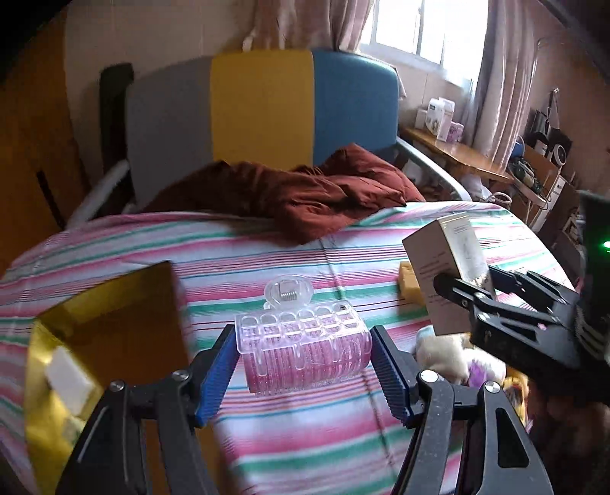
[INFO] lens-to-surface at 114,300 distance (m): 0.23
[INFO] lens-to-gold-lined box located at 111,305 distance (m): 0.24
[INFO] lens-to-pink hair roller located at 305,348 distance (m): 0.10
[INFO] lens-to-striped cloth located at 305,259 distance (m): 0.33
[INFO] lens-to-yellow sponge located at 408,280 distance (m): 0.28
